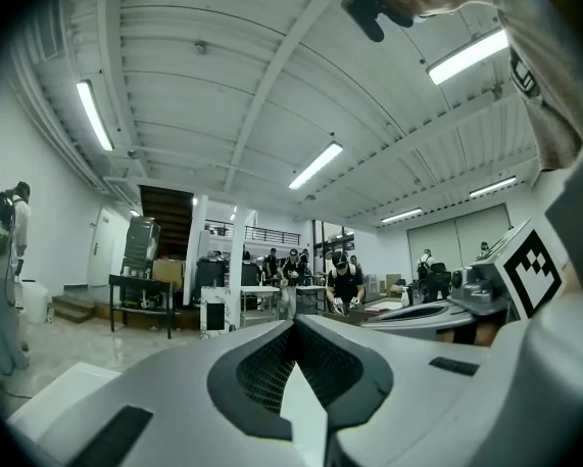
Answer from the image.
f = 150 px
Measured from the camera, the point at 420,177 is 242.5 centimeters away.
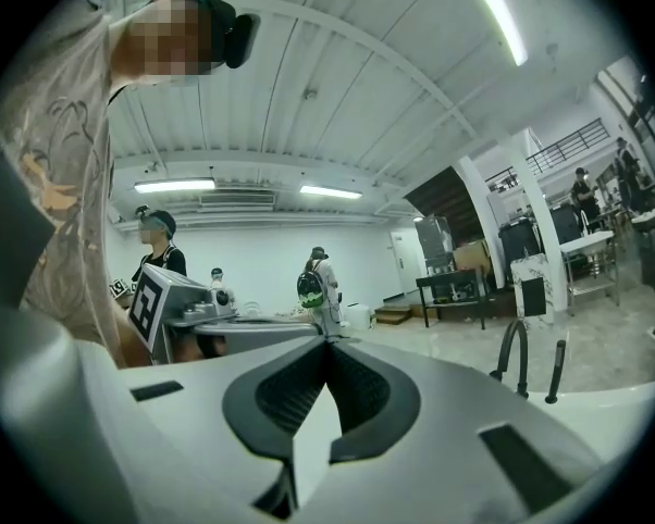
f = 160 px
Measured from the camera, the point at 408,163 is 248.3 centimeters away.
